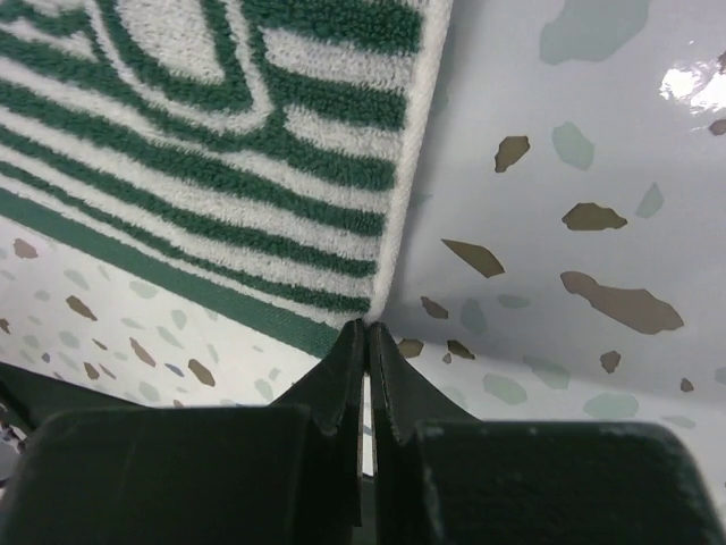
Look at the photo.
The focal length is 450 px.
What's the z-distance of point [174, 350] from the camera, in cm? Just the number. 22.4
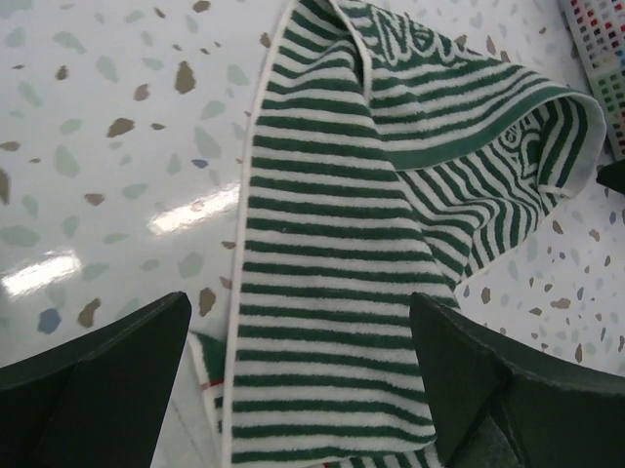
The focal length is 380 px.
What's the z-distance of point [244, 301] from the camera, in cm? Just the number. 28.0
